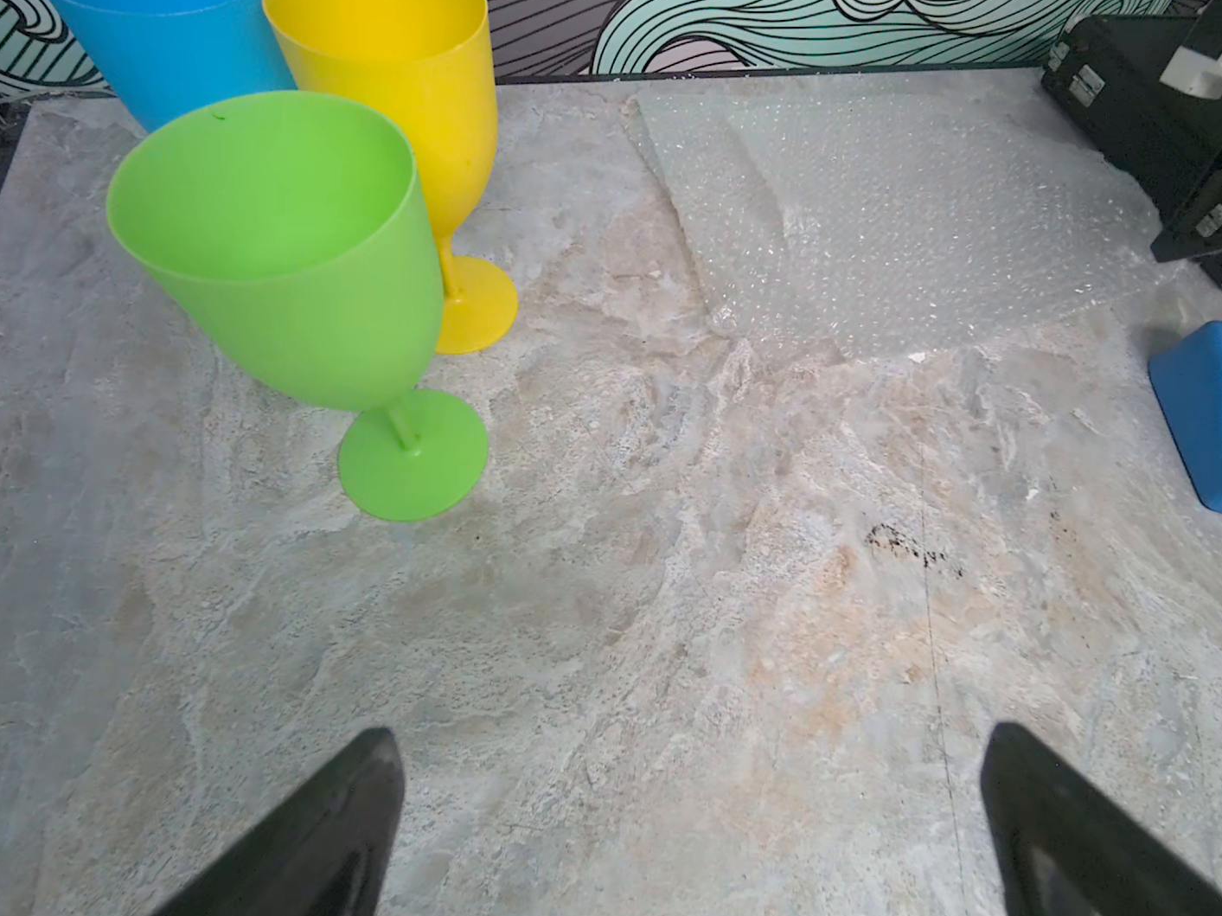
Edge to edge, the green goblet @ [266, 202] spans 8 cm.
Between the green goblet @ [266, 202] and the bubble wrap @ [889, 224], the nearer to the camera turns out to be the green goblet.
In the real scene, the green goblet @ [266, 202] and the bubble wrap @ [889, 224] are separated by 40 cm, point to point.
